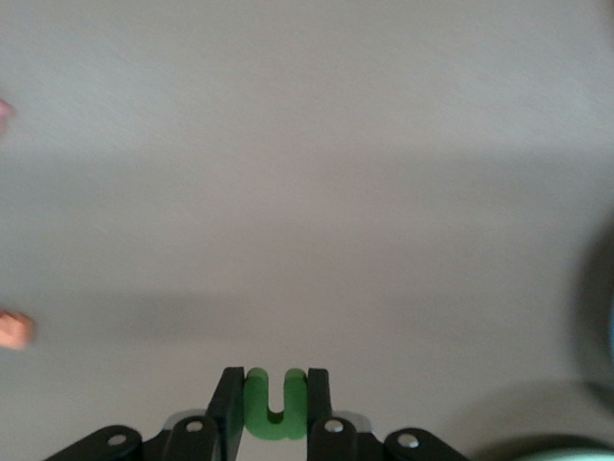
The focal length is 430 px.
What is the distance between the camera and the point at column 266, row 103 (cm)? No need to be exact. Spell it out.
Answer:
Twenty-five centimetres.
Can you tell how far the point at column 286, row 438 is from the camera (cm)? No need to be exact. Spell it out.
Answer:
Fifteen centimetres.
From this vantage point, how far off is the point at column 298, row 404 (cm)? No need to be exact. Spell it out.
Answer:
Fifteen centimetres.
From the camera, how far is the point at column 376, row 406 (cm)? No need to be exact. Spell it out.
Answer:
Twenty-nine centimetres.
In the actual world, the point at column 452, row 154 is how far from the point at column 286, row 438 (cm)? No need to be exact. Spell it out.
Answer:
Eighteen centimetres.
